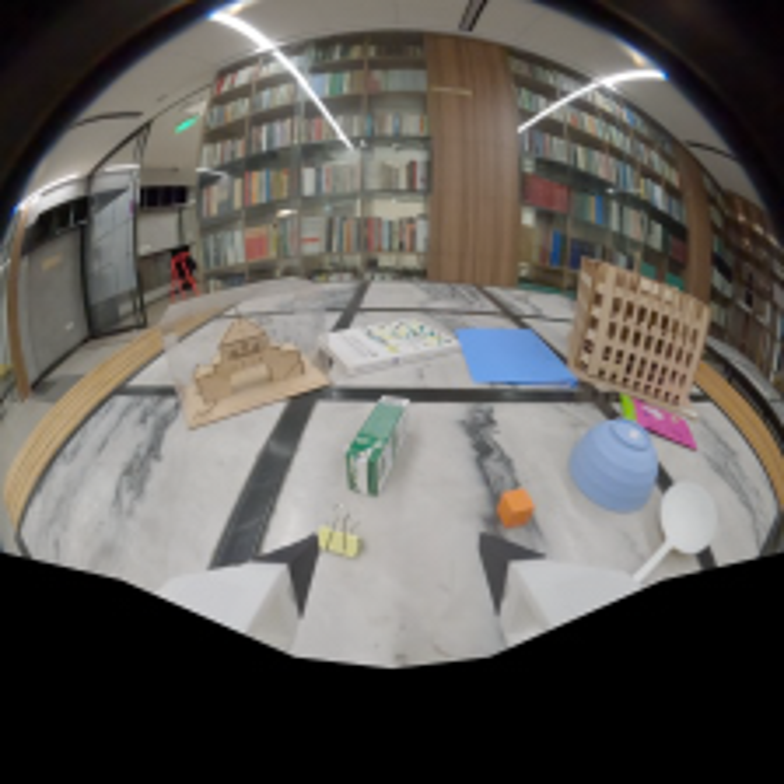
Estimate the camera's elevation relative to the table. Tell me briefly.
The camera is at 0.270 metres.

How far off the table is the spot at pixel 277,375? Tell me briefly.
Its height is 0.032 metres.

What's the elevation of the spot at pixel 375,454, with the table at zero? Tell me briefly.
It's 0.055 metres up.

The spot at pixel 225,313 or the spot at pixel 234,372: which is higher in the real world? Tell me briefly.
It's the spot at pixel 225,313.

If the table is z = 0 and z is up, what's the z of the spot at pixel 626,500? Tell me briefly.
Its height is 0.020 metres.

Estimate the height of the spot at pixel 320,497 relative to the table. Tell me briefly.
It's 0.000 metres up.

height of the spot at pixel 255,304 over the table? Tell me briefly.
It's 0.164 metres up.

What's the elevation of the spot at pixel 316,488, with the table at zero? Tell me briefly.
It's 0.000 metres up.

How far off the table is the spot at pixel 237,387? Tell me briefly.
Its height is 0.032 metres.

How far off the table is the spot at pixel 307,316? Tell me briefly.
Its height is 0.129 metres.

